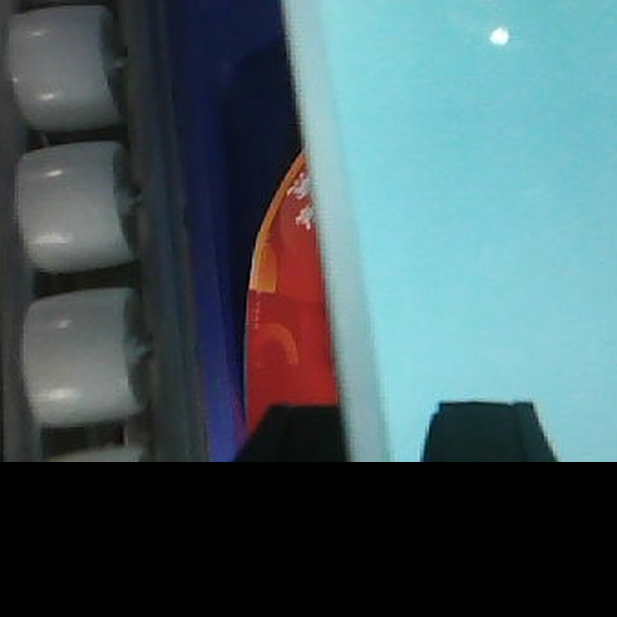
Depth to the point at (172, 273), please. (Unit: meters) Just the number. 0.241
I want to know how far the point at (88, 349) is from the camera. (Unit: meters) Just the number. 0.221
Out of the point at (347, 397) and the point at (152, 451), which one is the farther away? point at (152, 451)
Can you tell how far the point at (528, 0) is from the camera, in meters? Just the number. 0.219
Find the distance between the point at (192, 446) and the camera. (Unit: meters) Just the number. 0.233
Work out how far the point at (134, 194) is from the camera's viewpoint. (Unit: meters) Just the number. 0.239
